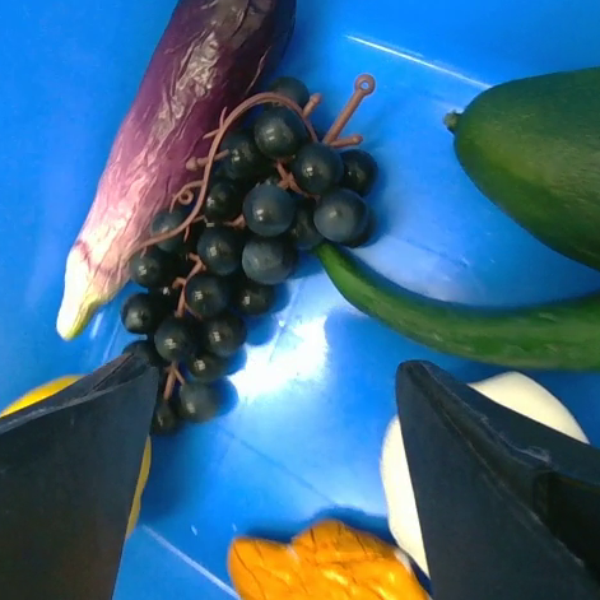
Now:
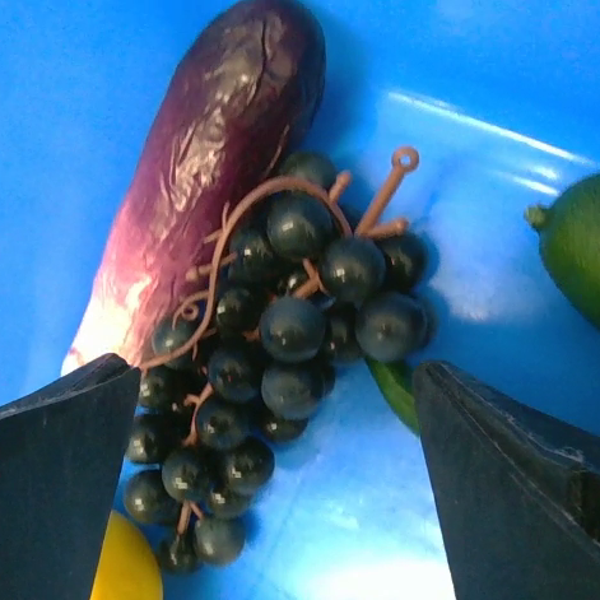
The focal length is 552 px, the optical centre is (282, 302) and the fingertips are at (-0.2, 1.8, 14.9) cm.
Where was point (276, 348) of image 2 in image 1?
[257, 223]
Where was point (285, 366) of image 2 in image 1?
[263, 239]
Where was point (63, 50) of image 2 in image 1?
out of view
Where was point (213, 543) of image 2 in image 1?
[194, 403]
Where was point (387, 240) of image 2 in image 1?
[347, 151]
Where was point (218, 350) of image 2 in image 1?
[206, 233]
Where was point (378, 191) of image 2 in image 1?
[343, 109]
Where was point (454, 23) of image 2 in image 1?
out of view
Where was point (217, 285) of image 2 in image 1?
[210, 177]
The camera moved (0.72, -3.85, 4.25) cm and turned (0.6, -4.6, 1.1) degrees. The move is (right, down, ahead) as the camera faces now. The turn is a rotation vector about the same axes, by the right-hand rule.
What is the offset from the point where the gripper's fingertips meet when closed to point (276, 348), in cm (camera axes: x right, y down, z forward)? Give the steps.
Same point in image 1: (257, 223)
Lens distortion: small
Corrected for the turn = (257, 223) rotated by (-0.6, 4.6, -1.1) degrees = (300, 229)
Parallax in y = 229 − 348 = -119 px
Pixels from centre = 229 − 302 = -73 px
Depth = (focal length × move down − pixels from centre × move ahead) / parallax = (552 × (-3.85) − (-73) × 4.25) / (-119) = (-2125.2 − (-310.25)) / (-119) = -1814.95 / (-119) = 15.3 cm
Right of the camera = (x − centre x) × depth / focal length = (276 − 282) × 15.3 / 552 = -0.2 cm
Down from the camera = (y − centre y) × depth / focal length = (348 − 302) × 15.3 / 552 = 1.3 cm
Offset = (right, down, depth) − fingertips = (-0.2, 1.3, 15.3) − (-0.2, 1.8, 14.9) = (0.0, -0.5, 0.4) cm
Between the fingers? maybe
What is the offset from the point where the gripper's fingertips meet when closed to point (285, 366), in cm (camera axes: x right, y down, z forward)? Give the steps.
Same point in image 1: (263, 239)
Lens distortion: small
Corrected for the turn = (263, 239) rotated by (-0.6, 4.6, -1.1) degrees = (306, 245)
Parallax in y = 245 − 366 = -121 px
Pixels from centre = 245 − 302 = -57 px
Depth = (focal length × move down − pixels from centre × move ahead) / parallax = (552 × (-3.85) − (-57) × 4.25) / (-121) = (-2125.2 − (-242.25)) / (-121) = -1882.95 / (-121) = 15.6 cm
Right of the camera = (x − centre x) × depth / focal length = (285 − 282) × 15.6 / 552 = 0.1 cm
Down from the camera = (y − centre y) × depth / focal length = (366 − 302) × 15.6 / 552 = 1.8 cm
Offset = (right, down, depth) − fingertips = (0.1, 1.8, 15.6) − (-0.2, 1.8, 14.9) = (0.3, 0.0, 0.7) cm
Between the fingers? yes
